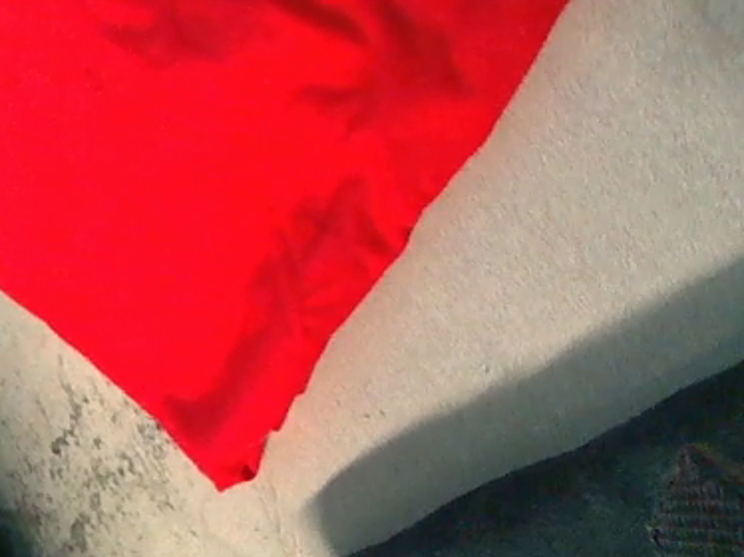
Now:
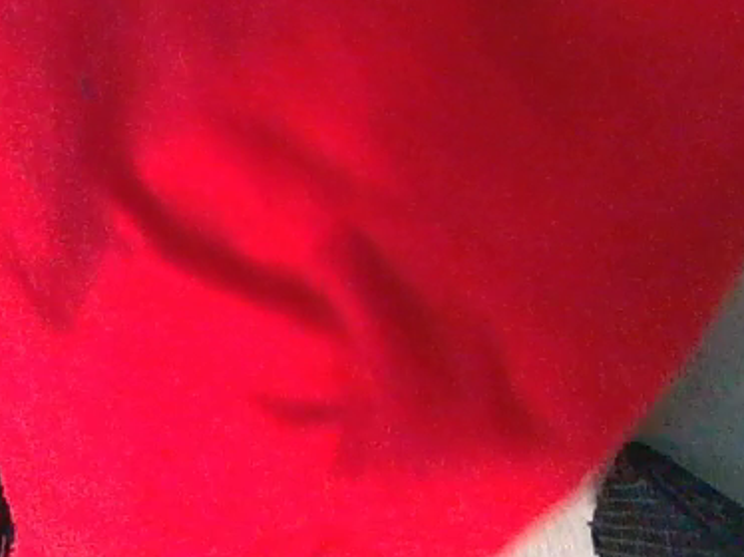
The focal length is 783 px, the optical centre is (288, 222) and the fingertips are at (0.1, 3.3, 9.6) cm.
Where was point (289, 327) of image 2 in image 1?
[337, 46]
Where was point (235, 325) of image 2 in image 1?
[306, 49]
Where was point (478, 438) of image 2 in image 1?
[435, 101]
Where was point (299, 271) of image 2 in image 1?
[347, 11]
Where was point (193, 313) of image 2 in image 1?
[282, 45]
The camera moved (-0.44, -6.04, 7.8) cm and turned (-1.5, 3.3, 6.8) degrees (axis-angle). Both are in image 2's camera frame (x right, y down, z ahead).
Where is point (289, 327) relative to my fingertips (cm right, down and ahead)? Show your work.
In image 1: (337, 46)
Lens distortion: small
Corrected for the turn = (337, 46) rotated by (1.5, -3.3, -6.8) degrees = (270, 23)
Shift in y = 23 - 327 = -304 px
Pixels from centre = 23 - 222 = -199 px
Depth = (focal length · move down - pixels from centre · move ahead) / shift = (783 · (-6.04) - (-199) · 7.8) / (-304) = (-4729.32 - (-1552.2)) / (-304) = -3177.12 / (-304) = 10.5 cm
Right of the camera = (x - centre x) · depth / focal length = (289 - 288) · 10.5 / 783 = 0.0 cm
Down from the camera = (y - centre y) · depth / focal length = (327 - 222) · 10.5 / 783 = 1.4 cm
From the fingertips = (right, down, depth) - fingertips = (0.0, 1.4, 10.5) - (0.1, 3.3, 9.6) = (-0.1, -1.9, 0.9) cm
Is that point where the fingertips would close? no
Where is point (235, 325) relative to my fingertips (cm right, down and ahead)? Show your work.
In image 1: (306, 49)
Lens distortion: small
Corrected for the turn = (306, 49) rotated by (1.5, -3.3, -6.8) degrees = (239, 29)
Shift in y = 29 - 325 = -296 px
Pixels from centre = 29 - 222 = -193 px
Depth = (focal length · move down - pixels from centre · move ahead) / shift = (783 · (-6.04) - (-193) · 7.8) / (-296) = (-4729.32 - (-1505.4)) / (-296) = -3223.92 / (-296) = 10.9 cm
Right of the camera = (x - centre x) · depth / focal length = (235 - 288) · 10.9 / 783 = -0.7 cm
Down from the camera = (y - centre y) · depth / focal length = (325 - 222) · 10.9 / 783 = 1.4 cm
From the fingertips = (right, down, depth) - fingertips = (-0.7, 1.4, 10.9) - (0.1, 3.3, 9.6) = (-0.8, -1.9, 1.3) cm
Is that point where the fingertips would close? no
